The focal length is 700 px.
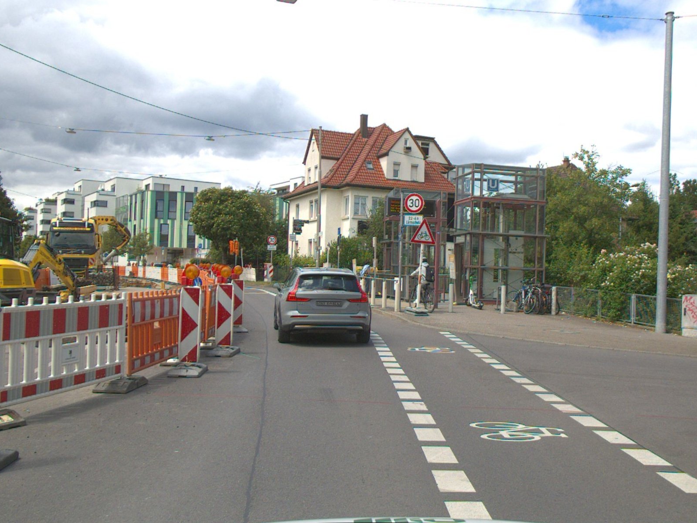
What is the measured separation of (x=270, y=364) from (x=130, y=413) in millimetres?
3830

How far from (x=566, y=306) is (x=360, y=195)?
30338mm

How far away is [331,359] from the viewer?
12.0 metres

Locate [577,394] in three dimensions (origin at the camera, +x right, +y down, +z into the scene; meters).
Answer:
(2.93, 1.61, 8.89)

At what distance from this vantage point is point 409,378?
991cm

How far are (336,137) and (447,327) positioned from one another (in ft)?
145

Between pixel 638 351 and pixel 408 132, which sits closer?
pixel 638 351

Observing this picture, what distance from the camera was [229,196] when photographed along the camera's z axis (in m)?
56.8

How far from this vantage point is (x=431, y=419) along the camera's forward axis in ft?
23.2

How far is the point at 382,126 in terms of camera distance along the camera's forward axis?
2385 inches

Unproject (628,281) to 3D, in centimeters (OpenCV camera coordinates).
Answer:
(842, 56, 2087)

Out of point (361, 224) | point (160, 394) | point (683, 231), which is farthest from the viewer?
point (683, 231)

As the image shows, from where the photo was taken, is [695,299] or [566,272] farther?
[566,272]

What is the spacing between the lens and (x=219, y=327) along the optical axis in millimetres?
11961

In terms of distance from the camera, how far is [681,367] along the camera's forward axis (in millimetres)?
12102

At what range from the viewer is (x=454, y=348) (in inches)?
538

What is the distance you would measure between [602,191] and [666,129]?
19.8m

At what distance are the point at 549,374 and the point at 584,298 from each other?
14.1 metres

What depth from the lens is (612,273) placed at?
21.4 metres

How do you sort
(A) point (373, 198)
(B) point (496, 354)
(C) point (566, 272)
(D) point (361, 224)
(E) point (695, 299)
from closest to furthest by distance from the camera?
1. (B) point (496, 354)
2. (E) point (695, 299)
3. (C) point (566, 272)
4. (D) point (361, 224)
5. (A) point (373, 198)

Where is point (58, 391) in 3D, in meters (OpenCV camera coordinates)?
(-2.96, 1.26, 7.30)

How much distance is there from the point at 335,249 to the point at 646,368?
110 feet

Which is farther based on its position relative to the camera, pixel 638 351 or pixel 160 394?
pixel 638 351
